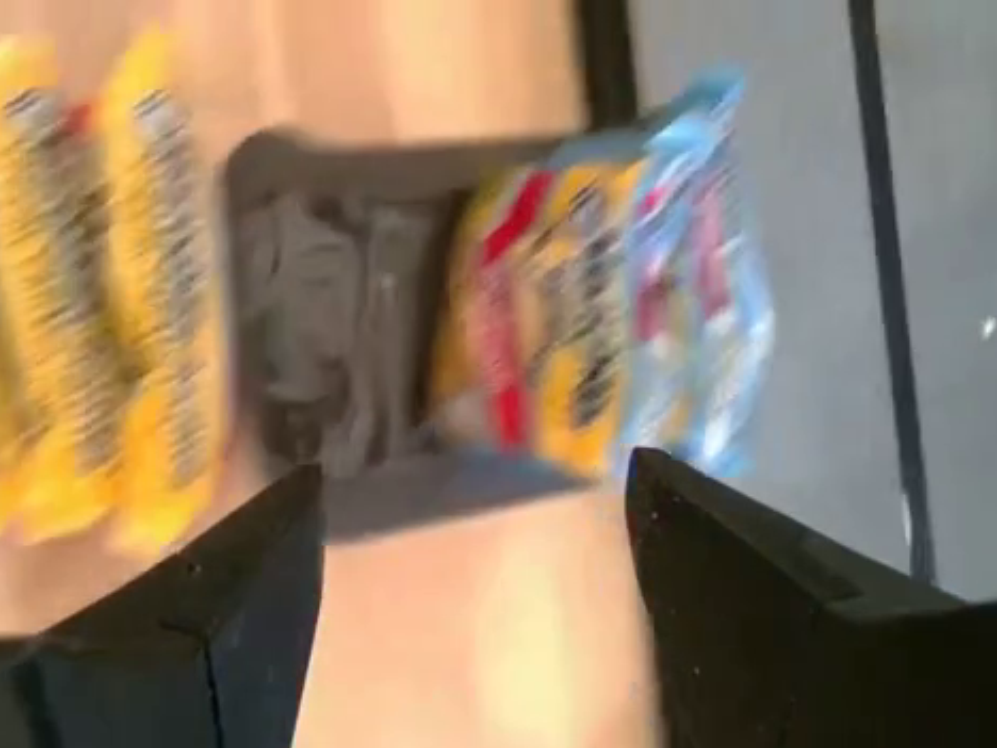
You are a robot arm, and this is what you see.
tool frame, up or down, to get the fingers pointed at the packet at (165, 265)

You'd move up.

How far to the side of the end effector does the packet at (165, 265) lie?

About 72 millimetres to the left.

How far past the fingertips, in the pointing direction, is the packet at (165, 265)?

Roughly 88 millimetres.

